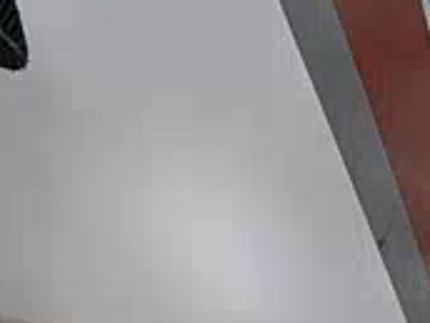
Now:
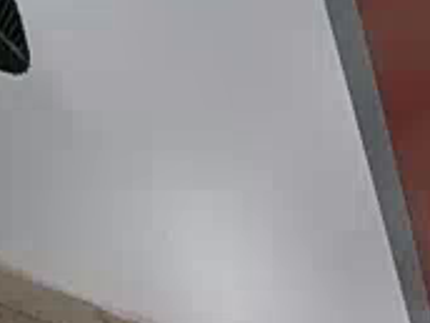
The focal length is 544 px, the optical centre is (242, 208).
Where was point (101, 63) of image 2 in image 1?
[32, 80]
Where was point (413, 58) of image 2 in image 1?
[382, 8]
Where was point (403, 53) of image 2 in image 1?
[371, 4]
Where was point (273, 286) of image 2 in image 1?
[250, 280]
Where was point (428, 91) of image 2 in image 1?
[400, 39]
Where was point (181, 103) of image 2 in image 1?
[127, 108]
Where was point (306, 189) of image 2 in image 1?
[273, 175]
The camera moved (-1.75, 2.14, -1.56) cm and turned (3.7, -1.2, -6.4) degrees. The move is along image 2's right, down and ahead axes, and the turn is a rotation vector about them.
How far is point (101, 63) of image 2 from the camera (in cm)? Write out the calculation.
In image 1: (32, 80)
Lens distortion: small
Corrected for the turn = (32, 80) rotated by (-3.7, 1.2, 6.4) degrees = (61, 96)
Parallax in x = 61 - 101 = -40 px
Pixels from centre = 61 - 242 = -181 px
Depth = (focal length * move right - pixels from centre * move ahead) / parallax = (544 * (-1.75) - (-181) * (-1.56)) / (-40) = (-952 - 282.36) / (-40) = -1234.36 / (-40) = 30.9 cm
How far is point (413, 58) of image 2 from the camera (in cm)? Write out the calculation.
In image 1: (382, 8)
Lens distortion: small
Corrected for the turn = (382, 8) rotated by (-3.7, 1.2, 6.4) degrees = (410, 63)
Parallax in y = 63 - 58 = 5 px, too small to triangulate
Depth by eye ≈ 246.0 cm
